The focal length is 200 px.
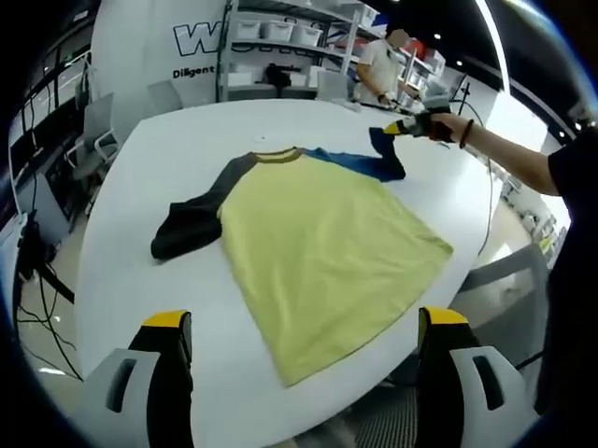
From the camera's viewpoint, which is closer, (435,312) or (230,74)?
(435,312)

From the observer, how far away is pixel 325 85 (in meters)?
1.843

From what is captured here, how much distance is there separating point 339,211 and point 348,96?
2.387 meters

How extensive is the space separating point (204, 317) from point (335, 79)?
258.8cm

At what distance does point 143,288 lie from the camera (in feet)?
0.607

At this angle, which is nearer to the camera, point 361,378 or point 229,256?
point 361,378

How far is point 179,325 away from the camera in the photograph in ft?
0.255

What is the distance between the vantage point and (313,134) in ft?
1.985

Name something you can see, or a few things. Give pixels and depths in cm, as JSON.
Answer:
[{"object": "table", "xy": [168, 140], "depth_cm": 47.8}]

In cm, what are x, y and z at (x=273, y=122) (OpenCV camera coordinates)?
(-10.9, -36.3, 64.2)

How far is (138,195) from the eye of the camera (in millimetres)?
297

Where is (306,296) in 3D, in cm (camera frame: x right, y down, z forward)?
(0.3, 8.7, 22.5)

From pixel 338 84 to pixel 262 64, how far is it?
106.8 cm

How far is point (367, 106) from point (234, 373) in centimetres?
179.6

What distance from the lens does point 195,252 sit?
24.3cm

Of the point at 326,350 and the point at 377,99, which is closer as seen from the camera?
the point at 326,350

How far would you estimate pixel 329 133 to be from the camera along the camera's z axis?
0.638 metres

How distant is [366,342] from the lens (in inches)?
7.63
